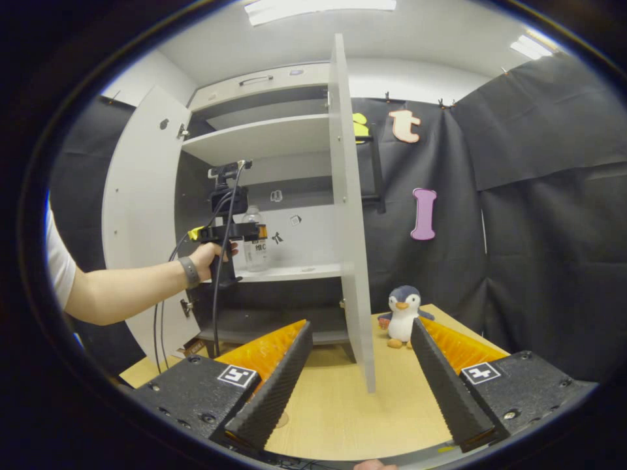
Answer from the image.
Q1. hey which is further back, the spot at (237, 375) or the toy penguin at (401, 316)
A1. The toy penguin at (401, 316).

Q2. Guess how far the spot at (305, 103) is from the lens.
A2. About 0.588 m.

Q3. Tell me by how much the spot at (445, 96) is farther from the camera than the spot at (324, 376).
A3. About 0.391 m.

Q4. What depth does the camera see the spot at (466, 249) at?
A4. About 0.895 m.

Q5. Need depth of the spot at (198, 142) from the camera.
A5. About 0.516 m.

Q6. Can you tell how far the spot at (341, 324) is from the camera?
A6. About 0.672 m.

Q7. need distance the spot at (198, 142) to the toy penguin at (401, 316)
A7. About 0.920 m.

